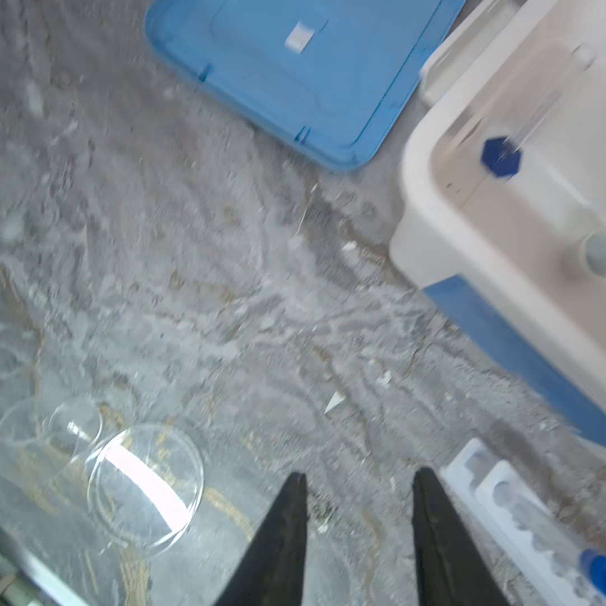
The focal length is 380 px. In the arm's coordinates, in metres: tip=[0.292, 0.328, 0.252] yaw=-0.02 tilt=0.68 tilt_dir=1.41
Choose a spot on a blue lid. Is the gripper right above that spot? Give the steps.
Blue lid: at (304, 31)
Where the gripper would land: (322, 397)
Gap right in the image ≈ -0.024 m
Gap up in the image ≈ 0.331 m
Image right, in the arm's axes = (cos(yaw), sin(yaw)) = (cos(-0.02), sin(-0.02)) = (1.000, -0.020)
Image up, in the arm's axes = (-sin(yaw), cos(yaw)) = (0.020, 1.000)
Move = gap right × image right + gap up × image up = -0.024 × (1.000, -0.020) + 0.331 × (0.020, 1.000) = (-0.017, 0.331) m
Target = tip + move = (0.292, 0.328) + (-0.017, 0.331) = (0.275, 0.659) m
Length of the move = √((-0.017)² + 0.331²) = 0.331 m
Lined up (within 0.02 m)? 0.331 ≥ 0.02, so no
